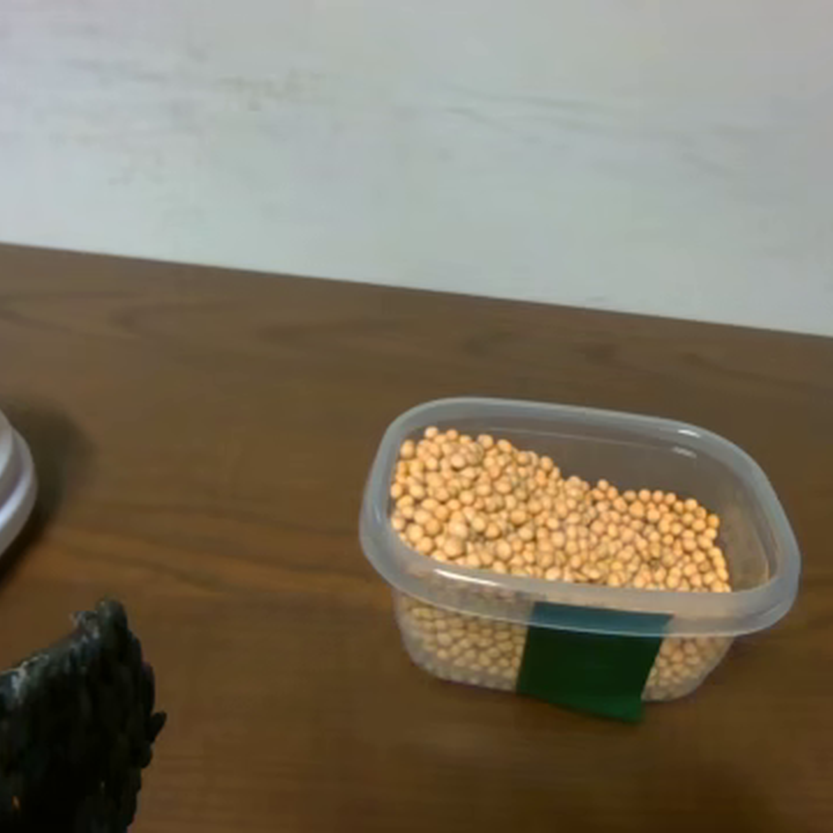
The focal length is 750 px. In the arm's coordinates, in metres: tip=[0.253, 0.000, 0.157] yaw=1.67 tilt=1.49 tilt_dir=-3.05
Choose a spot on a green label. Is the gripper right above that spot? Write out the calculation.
Green label: pixel (586, 669)
Where the gripper would land: below the picture
Offset right in the picture ≈ 0.042 m
Offset up in the picture ≈ 0.124 m
Picture right, in the arm's axes = (cos(yaw), sin(yaw)) = (cos(1.67), sin(1.67)) = (-0.099, 0.995)
Picture up, in the arm's axes = (-sin(yaw), cos(yaw)) = (-0.995, -0.099)
Move = offset right × picture right + offset up × picture up = 0.042 × (-0.099, 0.995) + 0.124 × (-0.995, -0.099) = (-0.128, 0.030) m
New position = tip + move = (0.253, 0.000) + (-0.128, 0.030) = (0.125, 0.030) m
Length of the move = √((-0.128)² + 0.030²) = 0.131 m
Lined up (within 0.02 m)? 0.131 ≥ 0.02, so no
